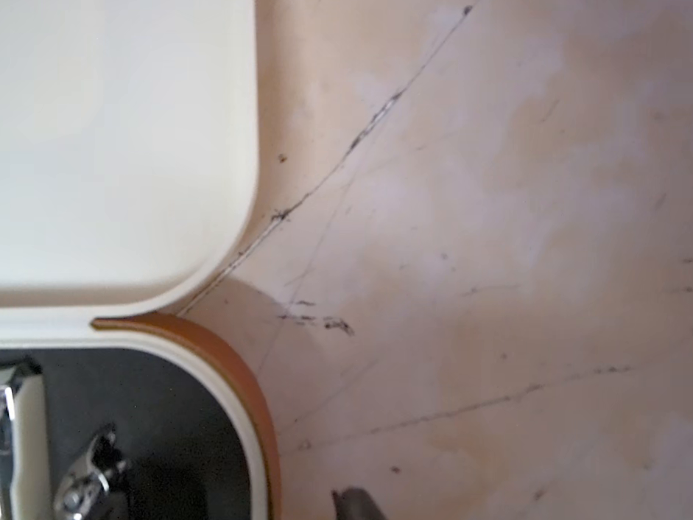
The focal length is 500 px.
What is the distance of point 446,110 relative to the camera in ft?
0.366

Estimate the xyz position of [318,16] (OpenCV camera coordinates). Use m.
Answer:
(-0.007, -0.048, 0.107)

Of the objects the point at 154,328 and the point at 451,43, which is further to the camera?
the point at 451,43

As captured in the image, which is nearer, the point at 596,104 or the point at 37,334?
the point at 37,334

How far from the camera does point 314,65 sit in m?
0.107

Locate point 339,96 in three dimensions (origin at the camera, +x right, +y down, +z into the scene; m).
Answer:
(-0.002, -0.032, 0.108)

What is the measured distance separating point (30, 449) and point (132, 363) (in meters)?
0.026

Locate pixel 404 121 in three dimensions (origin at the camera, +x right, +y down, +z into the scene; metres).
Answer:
(0.011, -0.027, 0.110)

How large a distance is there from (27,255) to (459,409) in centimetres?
9.8

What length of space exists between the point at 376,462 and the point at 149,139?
8.1 cm

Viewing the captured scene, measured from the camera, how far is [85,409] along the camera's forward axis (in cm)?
9.0

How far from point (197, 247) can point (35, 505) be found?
0.190 ft

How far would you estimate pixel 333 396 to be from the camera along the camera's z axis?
0.360 feet

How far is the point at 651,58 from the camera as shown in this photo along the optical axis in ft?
0.383

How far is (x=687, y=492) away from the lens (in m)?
0.118

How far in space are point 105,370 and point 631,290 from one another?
10.6cm

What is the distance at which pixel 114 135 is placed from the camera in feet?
0.324

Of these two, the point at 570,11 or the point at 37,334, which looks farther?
the point at 570,11

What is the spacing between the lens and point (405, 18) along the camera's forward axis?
0.362 ft

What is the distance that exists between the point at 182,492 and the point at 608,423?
8.7cm

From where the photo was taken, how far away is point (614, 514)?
11.7 centimetres
